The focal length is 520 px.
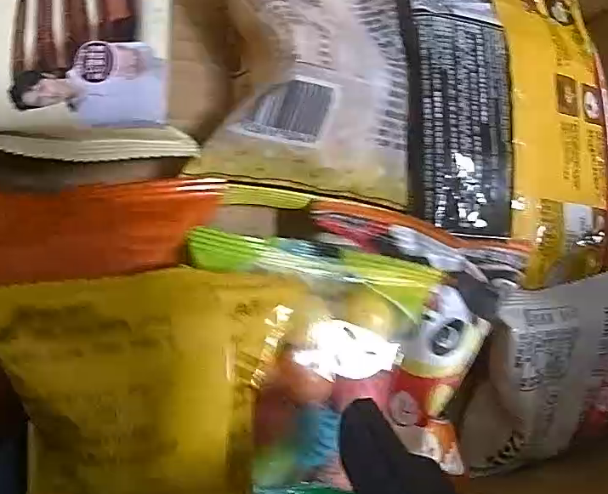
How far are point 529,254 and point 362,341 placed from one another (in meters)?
0.075

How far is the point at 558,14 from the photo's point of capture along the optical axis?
20.9 centimetres

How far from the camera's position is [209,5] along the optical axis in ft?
0.535

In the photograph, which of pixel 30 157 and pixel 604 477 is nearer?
pixel 30 157

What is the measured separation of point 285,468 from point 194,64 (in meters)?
0.131

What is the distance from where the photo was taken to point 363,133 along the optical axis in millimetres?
163

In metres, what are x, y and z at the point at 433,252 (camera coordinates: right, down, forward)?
(0.042, 0.001, 0.167)

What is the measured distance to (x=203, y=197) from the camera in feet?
0.459

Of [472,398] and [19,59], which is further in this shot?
[472,398]

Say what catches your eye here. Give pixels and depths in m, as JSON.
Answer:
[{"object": "Franzzi biscuit pack", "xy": [80, 19], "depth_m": 0.135}, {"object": "yellow-and-black bag", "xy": [525, 99], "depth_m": 0.190}, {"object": "grey pack", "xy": [550, 367], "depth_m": 0.191}, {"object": "candy bag", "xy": [319, 367], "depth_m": 0.149}, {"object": "yellow bag", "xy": [130, 439], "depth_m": 0.099}, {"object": "beige pack", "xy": [319, 61], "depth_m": 0.153}]

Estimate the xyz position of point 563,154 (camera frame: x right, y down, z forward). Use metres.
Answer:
(0.107, -0.037, 0.194)

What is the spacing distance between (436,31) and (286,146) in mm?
84

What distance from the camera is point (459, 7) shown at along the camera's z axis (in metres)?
0.192

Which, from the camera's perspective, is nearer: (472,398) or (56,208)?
(56,208)

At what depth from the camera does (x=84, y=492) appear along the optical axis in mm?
94

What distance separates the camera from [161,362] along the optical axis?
102 millimetres

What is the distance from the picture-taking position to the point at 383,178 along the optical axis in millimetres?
174

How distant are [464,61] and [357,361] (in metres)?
0.117
